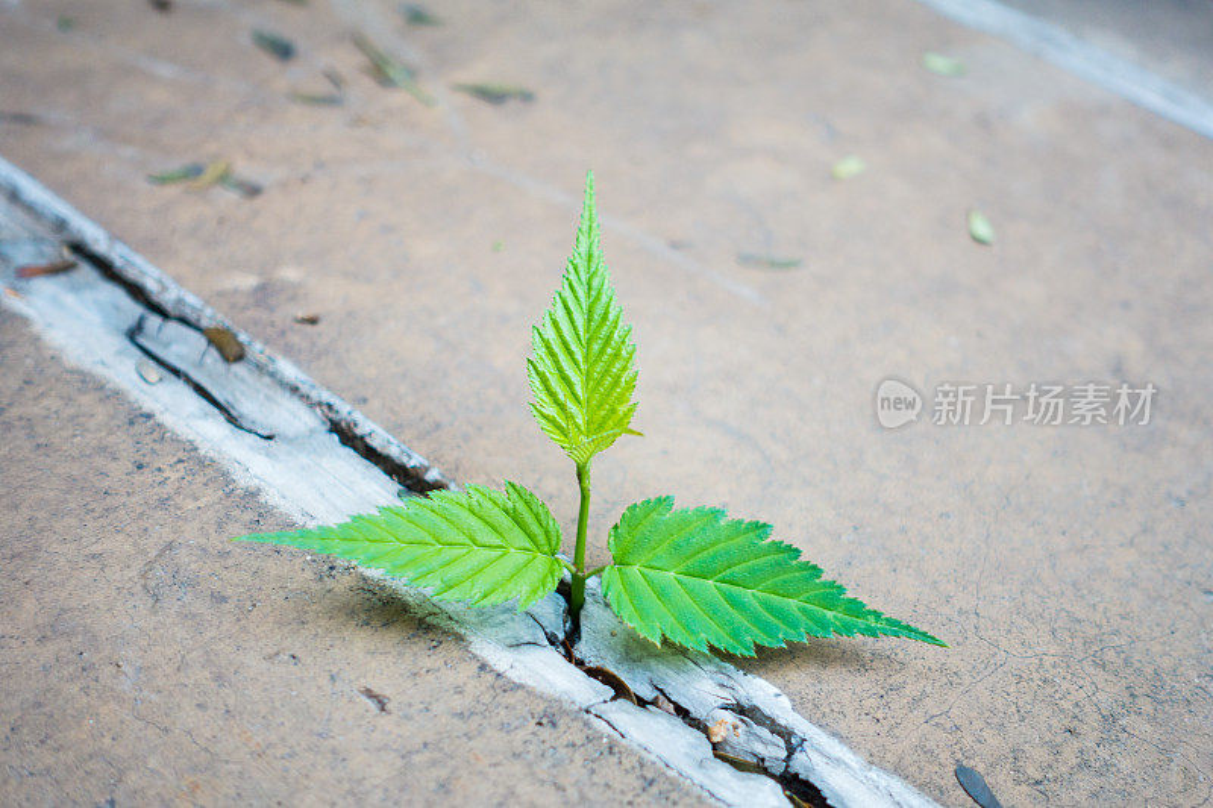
In this image, the depth of the young plant is roughly 203 millimeters.
From one end to the other, the young plant is roughly 114 millimeters.
The estimate for the length of the green leaf located at <727, 582> is 55 millimeters.
